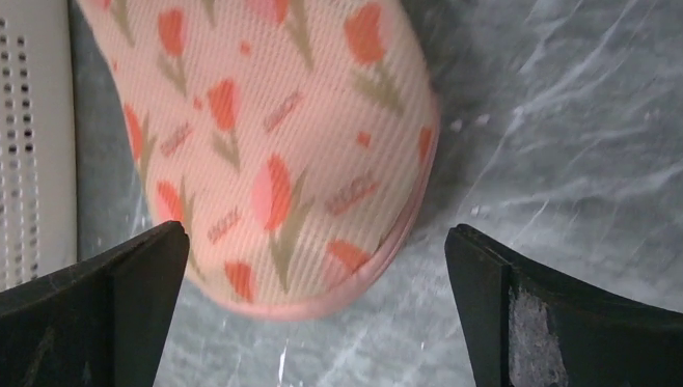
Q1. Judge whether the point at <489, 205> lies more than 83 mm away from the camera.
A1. Yes.

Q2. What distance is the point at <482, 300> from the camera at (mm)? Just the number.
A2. 115

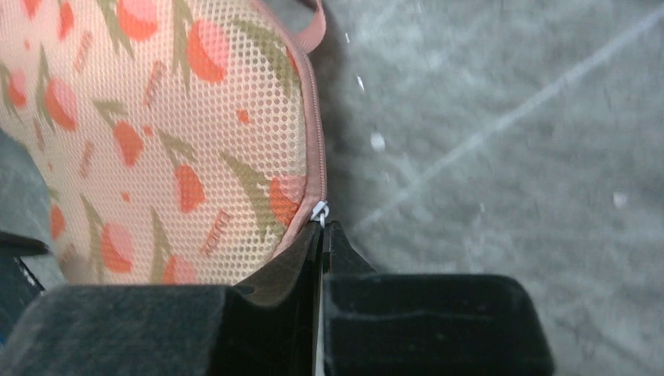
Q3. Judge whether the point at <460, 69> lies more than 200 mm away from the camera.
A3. No.

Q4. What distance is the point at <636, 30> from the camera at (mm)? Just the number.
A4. 125

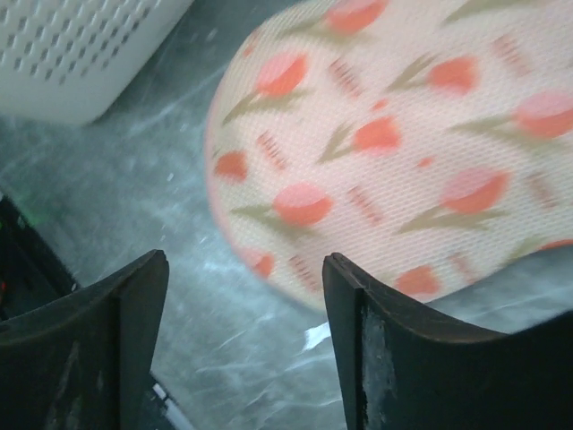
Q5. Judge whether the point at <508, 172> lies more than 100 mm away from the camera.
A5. Yes.

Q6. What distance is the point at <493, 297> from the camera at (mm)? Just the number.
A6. 228

